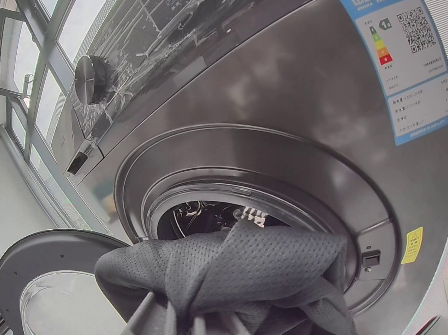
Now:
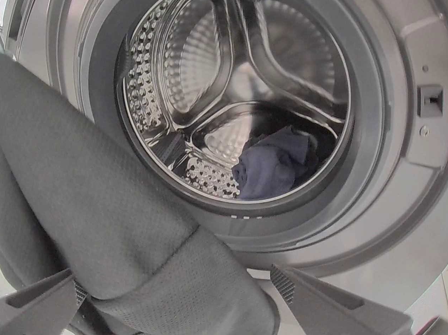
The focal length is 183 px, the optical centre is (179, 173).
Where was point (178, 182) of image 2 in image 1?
hidden
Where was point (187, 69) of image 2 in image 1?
hidden
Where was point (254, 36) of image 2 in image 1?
hidden
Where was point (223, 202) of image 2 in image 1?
hidden
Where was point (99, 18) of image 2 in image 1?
[166, 206]
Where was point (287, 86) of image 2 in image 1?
hidden
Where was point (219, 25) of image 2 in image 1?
hidden
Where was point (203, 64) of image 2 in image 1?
hidden
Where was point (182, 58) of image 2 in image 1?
hidden
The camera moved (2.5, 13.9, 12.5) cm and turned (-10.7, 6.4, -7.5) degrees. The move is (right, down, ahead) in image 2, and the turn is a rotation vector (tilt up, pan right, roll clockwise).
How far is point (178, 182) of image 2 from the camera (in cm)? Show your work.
Same point in image 1: hidden, so can't triangulate
Depth by eye ≈ 32.6 cm
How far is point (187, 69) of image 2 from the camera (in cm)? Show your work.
Same point in image 1: hidden, so can't triangulate
Depth by eye ≈ 41.6 cm
